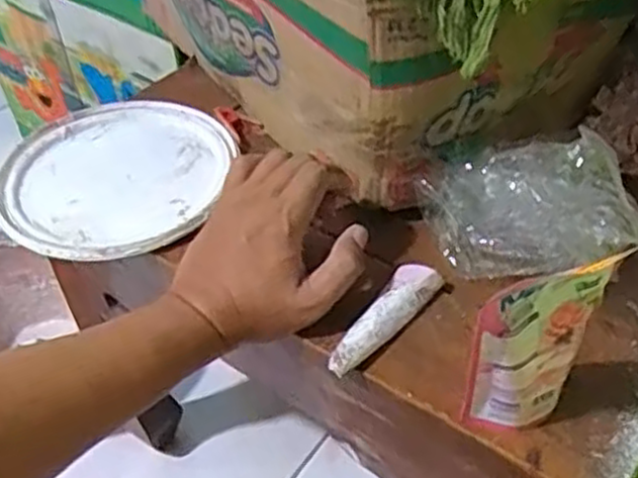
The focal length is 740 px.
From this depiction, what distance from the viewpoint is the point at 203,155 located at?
60.6 centimetres

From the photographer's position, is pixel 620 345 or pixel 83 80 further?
pixel 83 80

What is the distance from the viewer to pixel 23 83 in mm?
1353

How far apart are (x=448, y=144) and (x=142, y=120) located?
27.3cm

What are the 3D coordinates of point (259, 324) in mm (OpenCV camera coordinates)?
(-36, 52, 452)

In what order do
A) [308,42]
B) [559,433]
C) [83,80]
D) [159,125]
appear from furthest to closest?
[83,80]
[159,125]
[308,42]
[559,433]

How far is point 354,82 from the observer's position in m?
0.484

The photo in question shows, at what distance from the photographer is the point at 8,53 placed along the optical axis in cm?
132.0

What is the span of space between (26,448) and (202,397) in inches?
24.06

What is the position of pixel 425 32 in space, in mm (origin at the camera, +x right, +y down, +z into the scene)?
(64, -125, 447)

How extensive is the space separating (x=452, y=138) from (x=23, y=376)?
30.7 cm

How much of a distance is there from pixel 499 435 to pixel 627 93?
0.307 m

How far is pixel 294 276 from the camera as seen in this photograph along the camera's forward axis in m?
0.447

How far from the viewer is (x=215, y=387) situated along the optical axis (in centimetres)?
93.6

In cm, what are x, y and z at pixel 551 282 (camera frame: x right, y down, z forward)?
(11.4, 2.1, 35.5)

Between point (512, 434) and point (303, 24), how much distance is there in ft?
0.957

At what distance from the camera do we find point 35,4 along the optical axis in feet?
3.654

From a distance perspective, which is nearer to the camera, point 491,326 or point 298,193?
point 491,326

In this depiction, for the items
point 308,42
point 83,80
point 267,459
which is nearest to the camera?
point 308,42

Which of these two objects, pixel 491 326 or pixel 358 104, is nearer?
pixel 491 326

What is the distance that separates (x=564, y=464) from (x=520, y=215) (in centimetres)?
14.0

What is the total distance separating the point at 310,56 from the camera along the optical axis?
51.3 cm

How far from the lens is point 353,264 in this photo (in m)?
0.463
